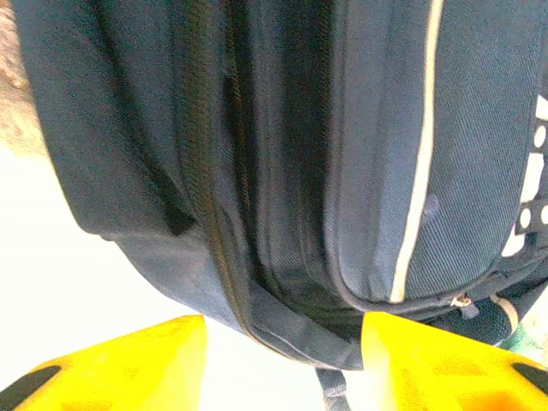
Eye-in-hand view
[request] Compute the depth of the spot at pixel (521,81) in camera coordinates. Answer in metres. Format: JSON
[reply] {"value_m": 0.185}
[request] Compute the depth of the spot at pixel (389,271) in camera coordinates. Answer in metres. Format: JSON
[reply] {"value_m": 0.159}
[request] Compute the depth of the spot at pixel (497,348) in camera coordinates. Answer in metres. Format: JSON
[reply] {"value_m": 0.068}
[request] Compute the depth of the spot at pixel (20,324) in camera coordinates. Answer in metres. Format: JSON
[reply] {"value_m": 0.152}
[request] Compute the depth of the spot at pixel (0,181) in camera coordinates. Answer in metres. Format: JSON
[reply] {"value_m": 0.134}
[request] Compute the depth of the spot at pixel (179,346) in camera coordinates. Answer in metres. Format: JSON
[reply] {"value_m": 0.072}
